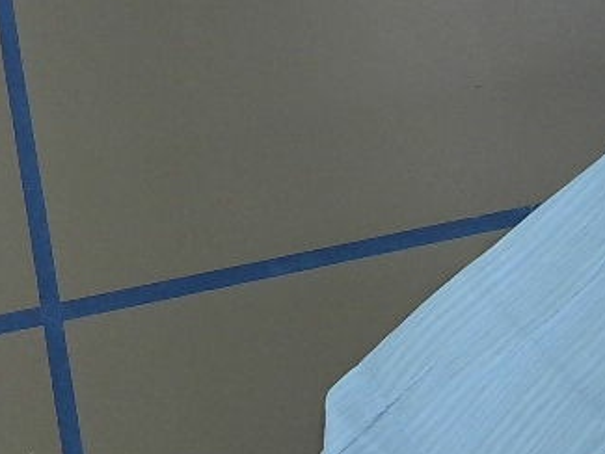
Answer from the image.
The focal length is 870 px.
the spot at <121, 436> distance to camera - 44.0 cm
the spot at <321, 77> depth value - 49.2 cm
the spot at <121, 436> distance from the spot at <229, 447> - 5.5 cm
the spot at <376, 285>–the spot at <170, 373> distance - 11.9 cm
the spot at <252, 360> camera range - 45.5 cm
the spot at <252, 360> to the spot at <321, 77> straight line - 16.4 cm
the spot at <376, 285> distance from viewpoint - 47.0 cm
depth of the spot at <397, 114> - 49.2 cm
